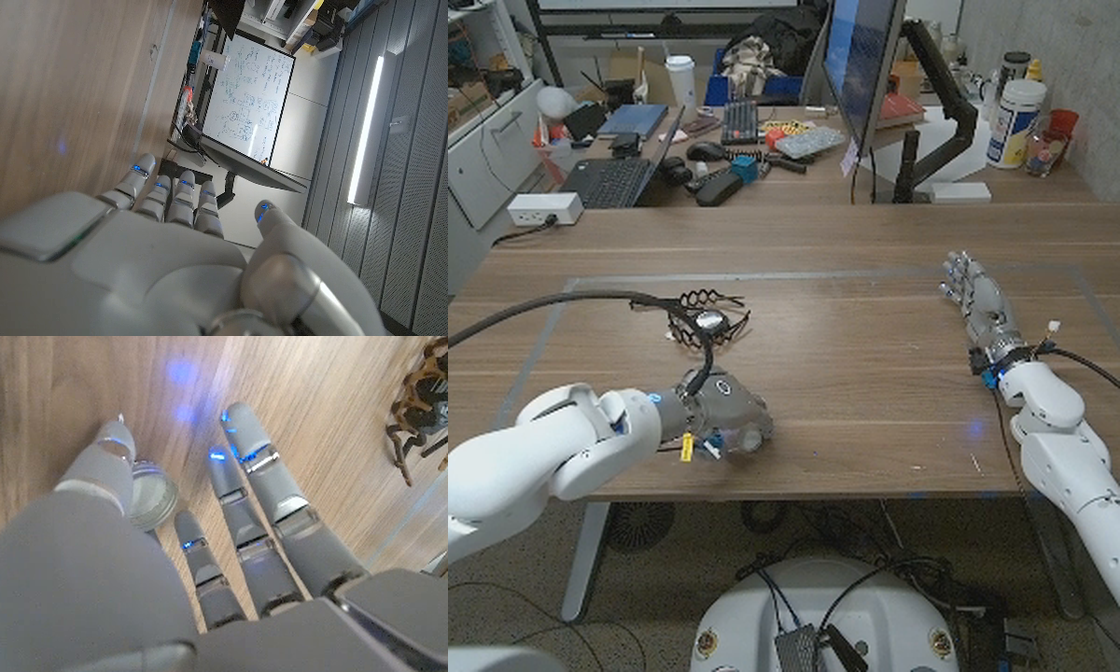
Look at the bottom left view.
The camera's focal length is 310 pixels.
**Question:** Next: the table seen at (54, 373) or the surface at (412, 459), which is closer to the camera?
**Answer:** Closer: the table seen at (54, 373)

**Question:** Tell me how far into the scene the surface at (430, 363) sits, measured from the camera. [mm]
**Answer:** I'd say 252 mm.

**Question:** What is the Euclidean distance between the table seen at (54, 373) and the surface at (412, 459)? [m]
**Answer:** roughly 0.34 m

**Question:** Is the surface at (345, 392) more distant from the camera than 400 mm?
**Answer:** Nope

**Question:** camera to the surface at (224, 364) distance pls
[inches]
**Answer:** It's about 7 in away.

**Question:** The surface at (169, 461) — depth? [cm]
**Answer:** Approximately 18 cm.

